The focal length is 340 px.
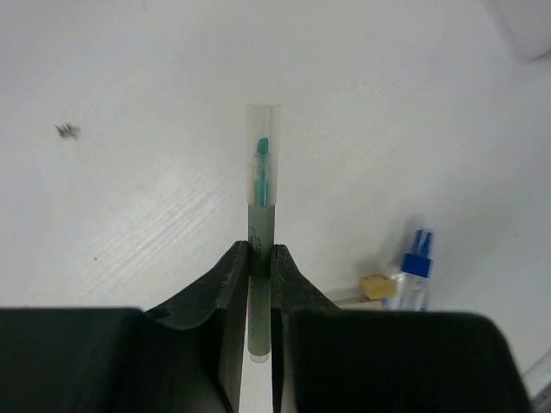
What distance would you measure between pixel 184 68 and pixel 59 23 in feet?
0.434

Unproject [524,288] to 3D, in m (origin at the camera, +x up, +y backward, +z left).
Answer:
(-0.072, -0.296, -0.219)

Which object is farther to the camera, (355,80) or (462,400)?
(355,80)

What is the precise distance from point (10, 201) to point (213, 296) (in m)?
0.329

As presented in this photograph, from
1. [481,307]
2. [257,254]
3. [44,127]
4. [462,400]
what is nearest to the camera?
[462,400]

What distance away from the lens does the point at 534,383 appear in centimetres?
29.2

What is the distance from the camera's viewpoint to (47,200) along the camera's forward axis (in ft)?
1.031

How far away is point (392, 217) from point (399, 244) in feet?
0.081

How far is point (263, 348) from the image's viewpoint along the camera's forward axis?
16.2 cm

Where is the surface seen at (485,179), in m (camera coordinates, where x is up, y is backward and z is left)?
(0.024, -0.302, -0.187)

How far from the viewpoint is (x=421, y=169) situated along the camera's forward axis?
304mm

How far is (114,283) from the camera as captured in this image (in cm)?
30.7

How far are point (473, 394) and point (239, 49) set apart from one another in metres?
0.334

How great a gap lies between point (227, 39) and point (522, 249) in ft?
1.074

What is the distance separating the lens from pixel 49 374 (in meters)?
0.030

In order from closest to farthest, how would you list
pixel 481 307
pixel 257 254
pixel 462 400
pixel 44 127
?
pixel 462 400 → pixel 257 254 → pixel 481 307 → pixel 44 127

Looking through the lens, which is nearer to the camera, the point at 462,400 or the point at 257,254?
the point at 462,400

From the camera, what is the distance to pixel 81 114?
31.8 centimetres

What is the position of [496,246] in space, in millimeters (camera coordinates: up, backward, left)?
(-36, -298, -196)

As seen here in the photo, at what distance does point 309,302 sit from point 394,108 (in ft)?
0.888

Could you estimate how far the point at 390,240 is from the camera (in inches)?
11.87

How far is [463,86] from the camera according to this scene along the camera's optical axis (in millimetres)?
308
